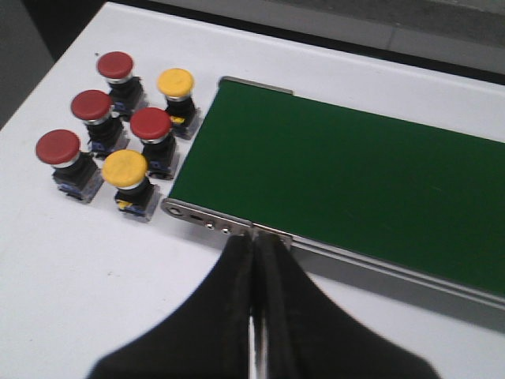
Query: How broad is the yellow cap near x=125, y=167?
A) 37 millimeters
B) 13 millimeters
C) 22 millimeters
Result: A)
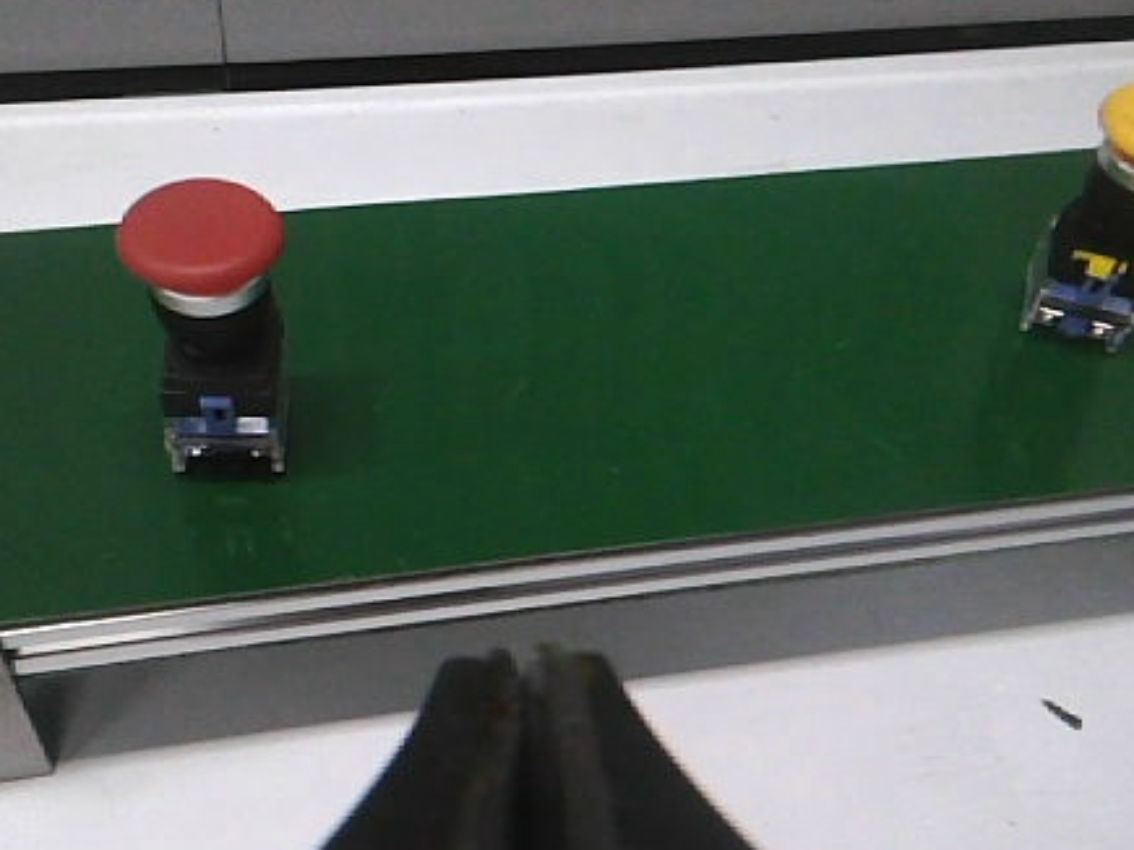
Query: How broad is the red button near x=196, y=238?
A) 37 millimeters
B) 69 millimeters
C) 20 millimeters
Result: A)
